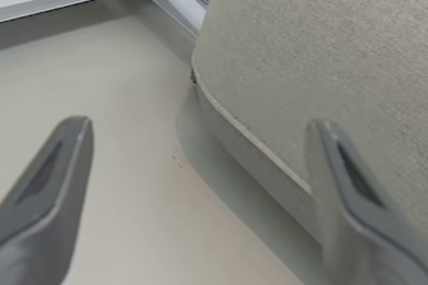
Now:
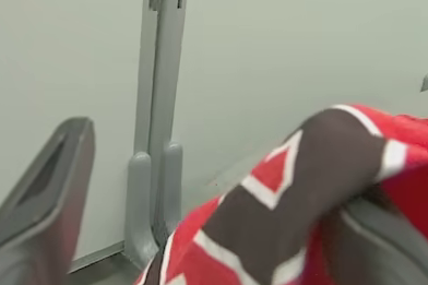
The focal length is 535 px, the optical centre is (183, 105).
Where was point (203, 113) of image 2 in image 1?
out of view
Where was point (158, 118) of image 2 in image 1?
out of view
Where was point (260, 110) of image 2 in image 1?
out of view
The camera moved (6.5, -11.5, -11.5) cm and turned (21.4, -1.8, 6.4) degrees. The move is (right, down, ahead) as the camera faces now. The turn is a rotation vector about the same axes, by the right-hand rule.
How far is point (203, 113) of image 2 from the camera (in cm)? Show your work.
In image 1: out of view, so can't triangulate
Depth ≈ 92.4 cm
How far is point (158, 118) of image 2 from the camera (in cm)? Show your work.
In image 1: out of view, so can't triangulate
Depth ≈ 85.3 cm
